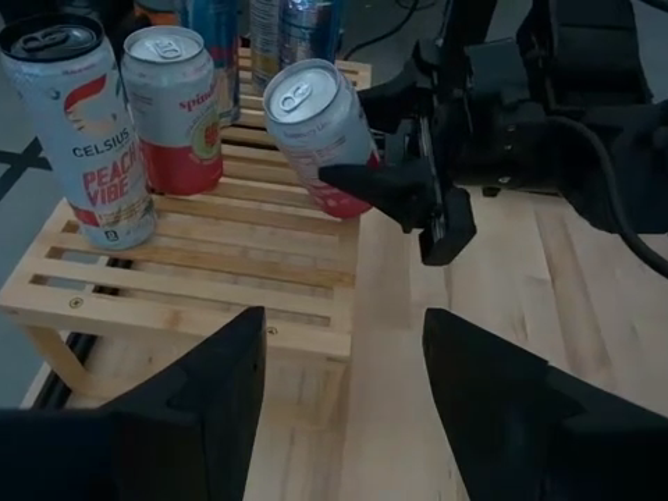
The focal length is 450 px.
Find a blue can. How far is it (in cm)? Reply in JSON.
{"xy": [309, 42], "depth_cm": 38.0}
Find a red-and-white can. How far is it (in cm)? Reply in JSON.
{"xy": [167, 61], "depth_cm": 30.6}
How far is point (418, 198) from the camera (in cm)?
32.5
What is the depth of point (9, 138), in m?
1.982
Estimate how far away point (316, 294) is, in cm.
35.0
